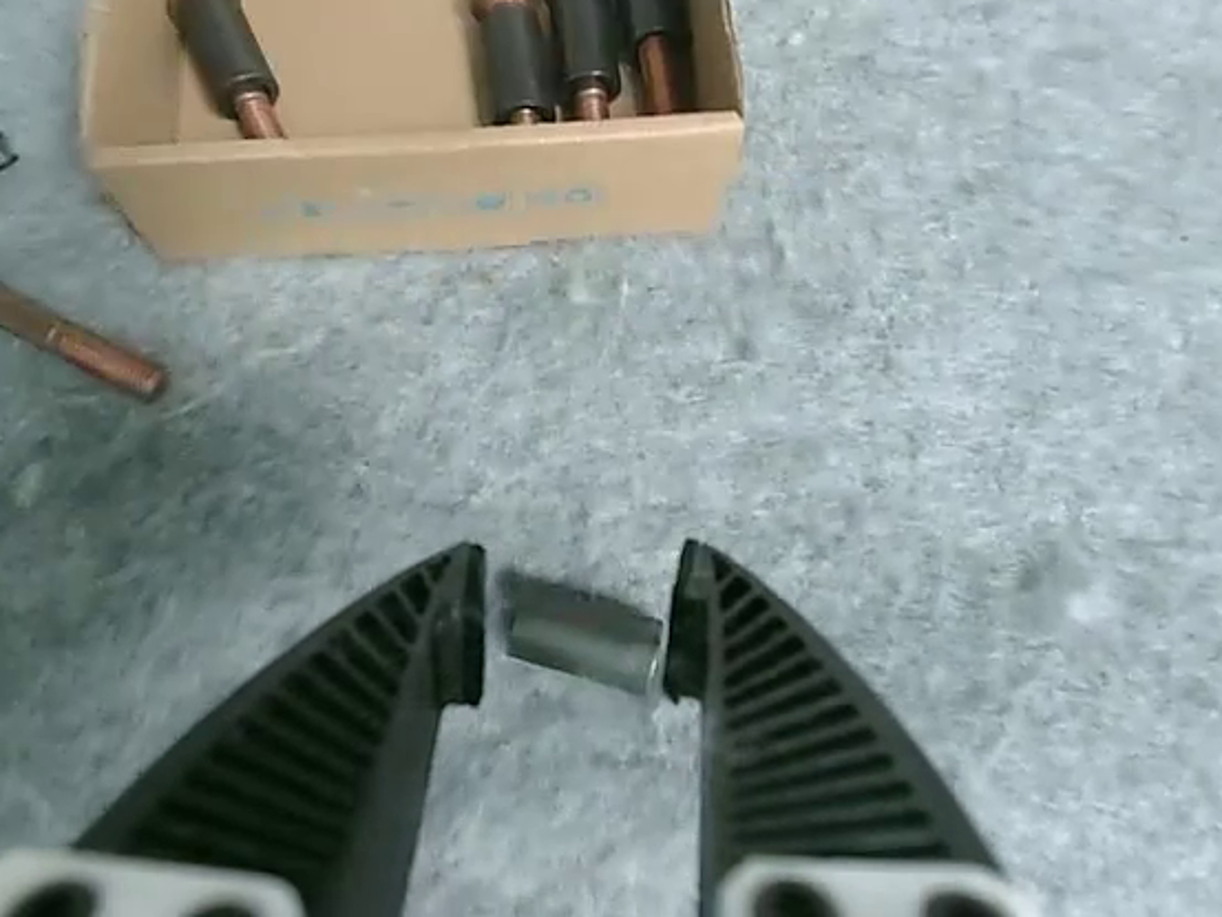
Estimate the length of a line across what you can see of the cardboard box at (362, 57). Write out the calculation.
Actual size ≈ 15.5 cm
Edge pixels: (85, 57), (736, 57)
Size in the image = 736 - 85 = 651 px
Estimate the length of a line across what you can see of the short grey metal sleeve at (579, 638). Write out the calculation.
Actual size ≈ 1.8 cm
Edge pixels: (570, 672), (592, 596)
Size in the image = sqrt((592 - 570)^2 + (672 - 596)^2) = 79 px
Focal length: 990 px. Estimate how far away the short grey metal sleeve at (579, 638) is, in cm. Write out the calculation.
Depth = focal length * actual size / size in the image = 990 * 1.8 / 79 = 22.6 cm
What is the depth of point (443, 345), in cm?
26.5
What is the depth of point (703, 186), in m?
0.25
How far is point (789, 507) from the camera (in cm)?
25.1
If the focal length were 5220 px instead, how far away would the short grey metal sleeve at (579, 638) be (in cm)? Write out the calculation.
Depth = focal length * actual size / size in the image = 5220 * 1.8 / 79 = 118.9 cm
